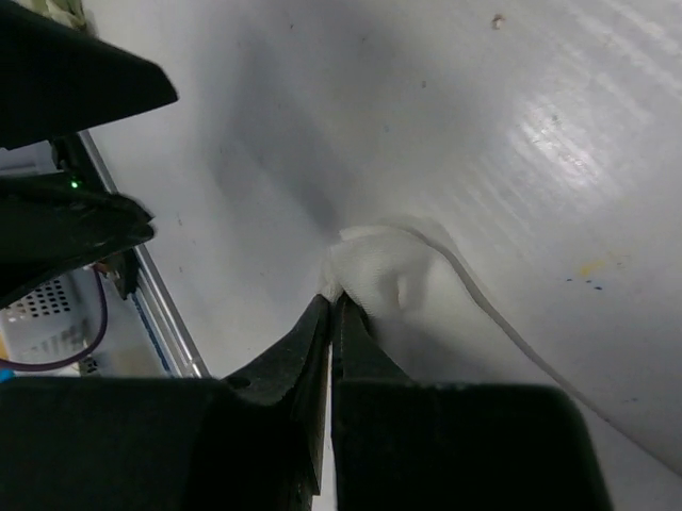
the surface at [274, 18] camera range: 14.3 cm
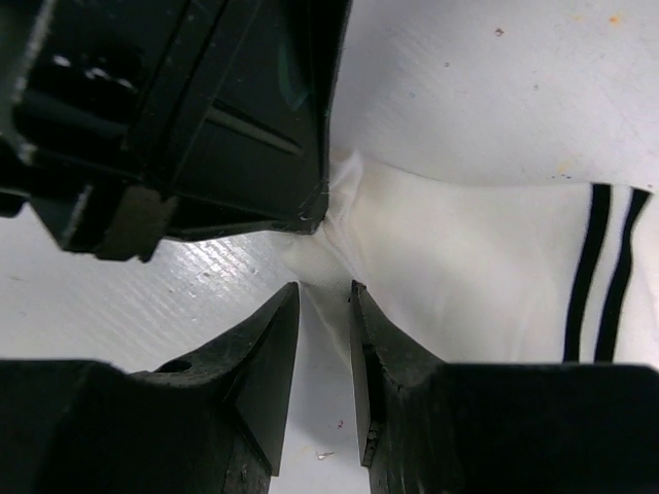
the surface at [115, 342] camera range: 16.2 cm
